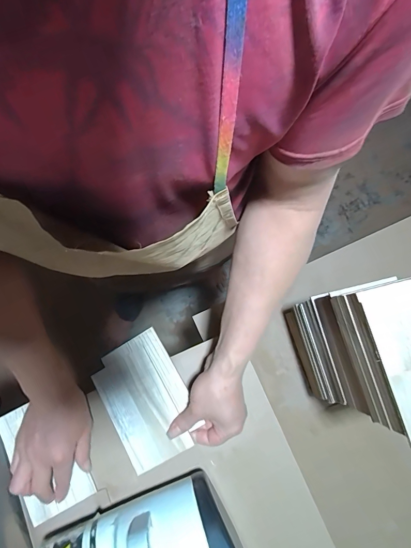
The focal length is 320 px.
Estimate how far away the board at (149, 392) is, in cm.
47.6
